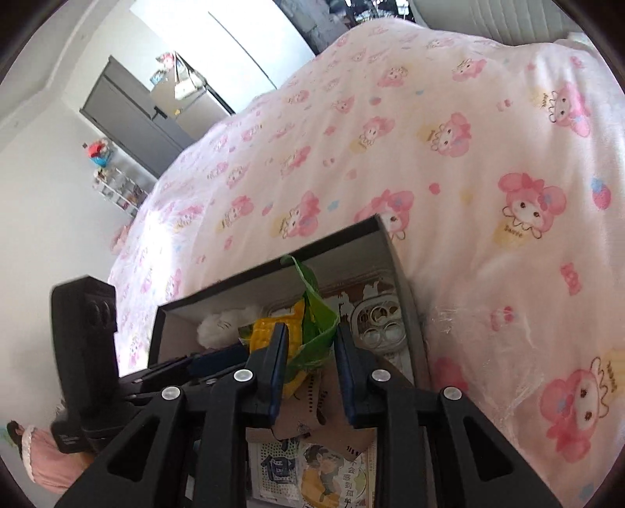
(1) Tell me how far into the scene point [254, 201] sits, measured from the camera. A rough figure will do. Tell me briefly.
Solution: About 47 centimetres from the camera.
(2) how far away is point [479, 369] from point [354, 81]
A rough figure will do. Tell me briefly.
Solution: Best guess: 68 centimetres.
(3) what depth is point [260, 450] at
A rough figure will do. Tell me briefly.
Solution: About 19 centimetres.
